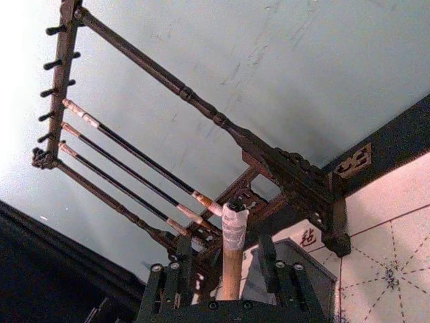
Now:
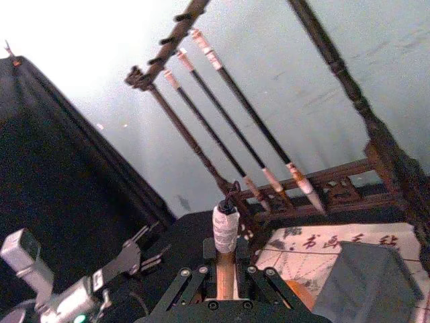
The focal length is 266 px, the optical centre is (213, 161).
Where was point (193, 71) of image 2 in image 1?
[80, 136]
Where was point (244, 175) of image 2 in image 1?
[166, 218]
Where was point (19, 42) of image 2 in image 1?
out of view
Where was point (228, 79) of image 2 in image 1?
[108, 132]
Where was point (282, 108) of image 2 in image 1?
[190, 145]
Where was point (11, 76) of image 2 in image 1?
out of view
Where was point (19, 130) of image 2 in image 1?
out of view
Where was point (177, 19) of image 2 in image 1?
[42, 95]
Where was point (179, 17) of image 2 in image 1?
[43, 93]
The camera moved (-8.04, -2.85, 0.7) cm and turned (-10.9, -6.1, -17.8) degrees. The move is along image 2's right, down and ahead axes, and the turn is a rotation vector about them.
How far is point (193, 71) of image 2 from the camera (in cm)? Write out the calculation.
Match in image 1: (80, 136)
Lens distortion: small
With the camera's turn undone = (80, 136) rotated by (10.9, 6.1, 17.8) degrees = (129, 50)
Shift in x = 129 - 193 = -64 px
Pixels from centre = 129 - 213 = -84 px
Depth = (focal length * move right - pixels from centre * move ahead) / shift = (266 * (-8.04) - (-84) * 0.7) / (-64) = (-2138.64 - (-58.8)) / (-64) = -2079.84 / (-64) = 32.5 cm
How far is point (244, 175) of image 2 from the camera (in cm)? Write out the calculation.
Match in image 1: (166, 218)
Lens distortion: small
With the camera's turn undone = (166, 218) rotated by (10.9, 6.1, 17.8) degrees = (188, 155)
Shift in x = 188 - 244 = -56 px
Pixels from centre = 188 - 213 = -25 px
Depth = (focal length * move right - pixels from centre * move ahead) / shift = (266 * (-8.04) - (-25) * 0.7) / (-56) = (-2138.64 - (-17.5)) / (-56) = -2121.14 / (-56) = 37.9 cm
